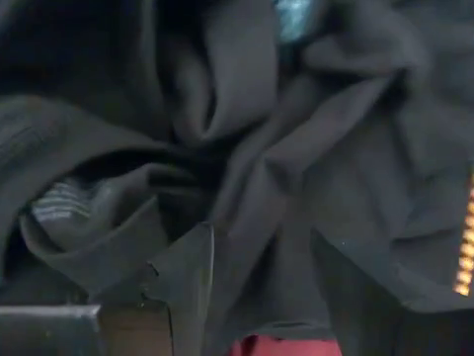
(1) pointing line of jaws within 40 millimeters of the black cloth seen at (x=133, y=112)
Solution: No.
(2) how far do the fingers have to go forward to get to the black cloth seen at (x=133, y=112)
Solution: 6.2 centimeters.
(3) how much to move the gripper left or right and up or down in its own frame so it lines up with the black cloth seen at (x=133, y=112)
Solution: 5.9 centimeters left, 3.4 centimeters up.
